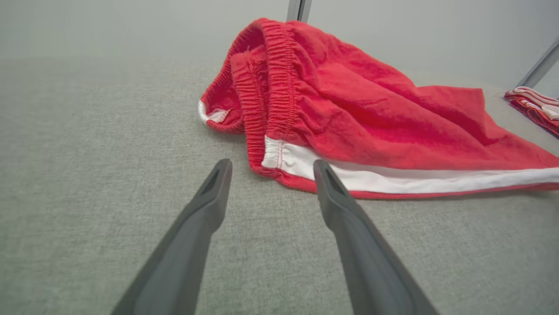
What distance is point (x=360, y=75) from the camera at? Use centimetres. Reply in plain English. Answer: The distance between the lens and point (x=360, y=75) is 20.9 cm.
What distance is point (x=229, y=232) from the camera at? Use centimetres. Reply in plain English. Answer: The distance between the lens and point (x=229, y=232) is 13.1 cm.
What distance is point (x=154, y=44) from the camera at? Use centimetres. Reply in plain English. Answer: The distance between the lens and point (x=154, y=44) is 56.1 cm.
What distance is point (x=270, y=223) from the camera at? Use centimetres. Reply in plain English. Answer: The distance between the lens and point (x=270, y=223) is 13.8 cm.
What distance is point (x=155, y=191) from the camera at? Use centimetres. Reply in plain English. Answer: The distance between the lens and point (x=155, y=191) is 14.2 cm.
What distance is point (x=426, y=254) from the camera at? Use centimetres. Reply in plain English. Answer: The distance between the lens and point (x=426, y=254) is 14.0 cm.
